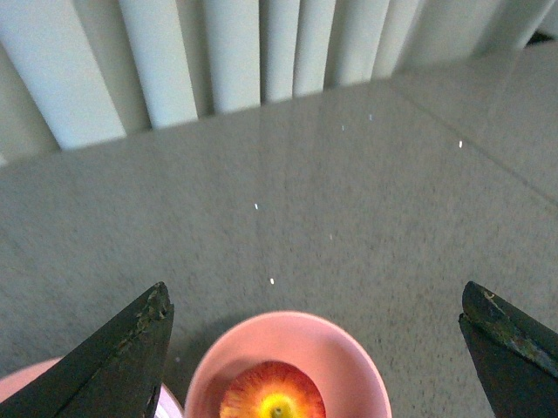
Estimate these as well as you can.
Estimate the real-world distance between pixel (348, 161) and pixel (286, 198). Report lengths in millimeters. around 122 mm
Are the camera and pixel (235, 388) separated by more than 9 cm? yes
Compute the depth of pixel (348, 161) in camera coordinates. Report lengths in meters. around 0.498 m
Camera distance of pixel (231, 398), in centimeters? around 21.9 cm
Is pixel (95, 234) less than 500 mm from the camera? yes
